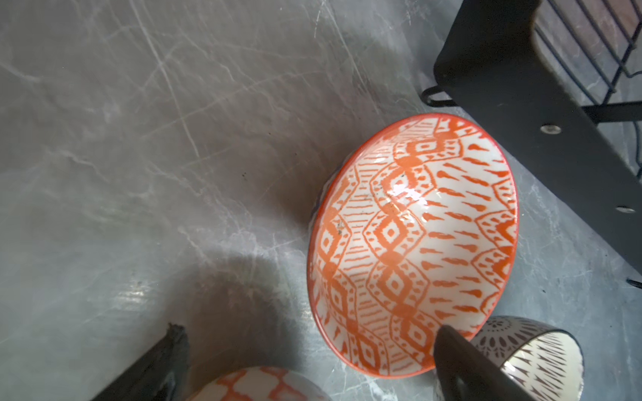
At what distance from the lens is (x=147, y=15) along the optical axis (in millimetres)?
111

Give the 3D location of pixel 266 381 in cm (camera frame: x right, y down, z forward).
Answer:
(-2.6, 8.0, 12.0)

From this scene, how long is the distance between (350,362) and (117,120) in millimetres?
146

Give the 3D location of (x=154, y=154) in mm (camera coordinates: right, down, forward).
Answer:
(-81, -21, 121)

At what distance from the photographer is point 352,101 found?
153 mm

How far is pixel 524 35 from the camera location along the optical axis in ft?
0.329

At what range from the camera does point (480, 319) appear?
142mm

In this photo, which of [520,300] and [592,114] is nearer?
[592,114]

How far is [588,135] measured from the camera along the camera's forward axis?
0.417 feet

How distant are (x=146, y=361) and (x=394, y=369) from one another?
10.6 centimetres

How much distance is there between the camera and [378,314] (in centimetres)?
14.9

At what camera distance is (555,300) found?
268 mm

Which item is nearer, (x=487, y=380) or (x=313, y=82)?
(x=487, y=380)

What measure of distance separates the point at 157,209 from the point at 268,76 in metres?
0.086

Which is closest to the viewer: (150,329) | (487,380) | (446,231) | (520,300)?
(487,380)

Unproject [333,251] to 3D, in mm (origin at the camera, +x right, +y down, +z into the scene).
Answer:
(7, 28, 149)

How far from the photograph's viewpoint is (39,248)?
0.111 metres

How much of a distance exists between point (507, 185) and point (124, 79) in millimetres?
191

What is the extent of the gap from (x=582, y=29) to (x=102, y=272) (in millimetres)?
368

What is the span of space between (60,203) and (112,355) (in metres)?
0.077

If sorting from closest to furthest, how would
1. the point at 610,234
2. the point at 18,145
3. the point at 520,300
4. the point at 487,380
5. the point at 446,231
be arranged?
the point at 487,380 < the point at 18,145 < the point at 446,231 < the point at 610,234 < the point at 520,300

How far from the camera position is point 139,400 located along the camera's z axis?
0.210ft

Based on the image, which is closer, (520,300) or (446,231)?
(446,231)
